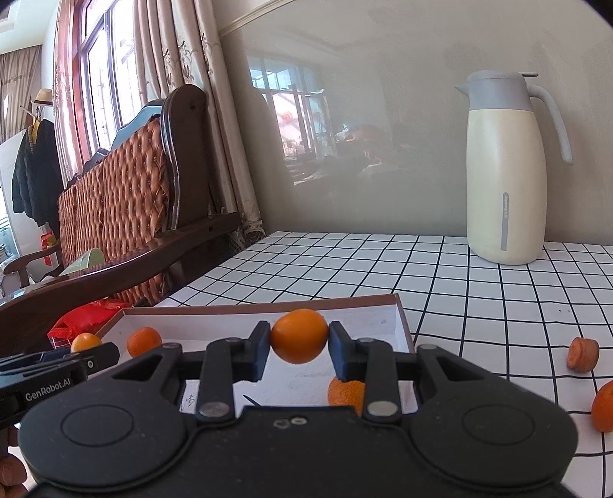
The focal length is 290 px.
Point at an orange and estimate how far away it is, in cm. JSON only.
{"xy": [299, 336], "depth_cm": 12.6}
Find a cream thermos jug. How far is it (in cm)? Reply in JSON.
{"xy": [505, 154], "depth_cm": 27.7}
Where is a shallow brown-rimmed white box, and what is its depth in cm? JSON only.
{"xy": [377, 317], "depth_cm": 25.2}
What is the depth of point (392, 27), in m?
0.372
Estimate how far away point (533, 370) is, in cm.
16.8
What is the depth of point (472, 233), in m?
0.368
